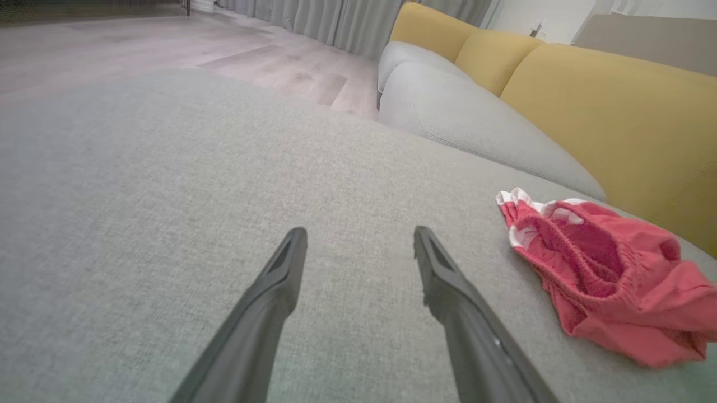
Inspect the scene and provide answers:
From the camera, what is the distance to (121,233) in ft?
0.484

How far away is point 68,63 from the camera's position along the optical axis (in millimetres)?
1023

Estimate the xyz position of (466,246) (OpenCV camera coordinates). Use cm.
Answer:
(8.7, 2.6, 22.0)

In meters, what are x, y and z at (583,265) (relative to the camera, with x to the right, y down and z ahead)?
(0.162, 0.037, 0.193)

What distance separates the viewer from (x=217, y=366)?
57mm

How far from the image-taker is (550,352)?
0.170 meters

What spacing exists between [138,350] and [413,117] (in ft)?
2.304

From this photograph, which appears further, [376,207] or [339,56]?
[339,56]

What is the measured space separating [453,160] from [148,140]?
12.90 inches

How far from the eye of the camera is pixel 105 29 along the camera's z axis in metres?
1.449

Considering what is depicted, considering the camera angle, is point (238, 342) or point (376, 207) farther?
point (376, 207)

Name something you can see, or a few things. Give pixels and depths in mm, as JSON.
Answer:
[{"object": "garment", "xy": [608, 274], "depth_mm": 185}]

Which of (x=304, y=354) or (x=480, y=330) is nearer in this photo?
(x=480, y=330)

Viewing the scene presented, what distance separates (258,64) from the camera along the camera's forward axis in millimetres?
1757

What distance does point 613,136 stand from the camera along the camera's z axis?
2.474ft

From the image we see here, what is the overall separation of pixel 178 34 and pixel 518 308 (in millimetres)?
2394

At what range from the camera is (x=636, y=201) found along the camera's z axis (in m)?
0.652

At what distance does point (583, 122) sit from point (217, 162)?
111.2 centimetres
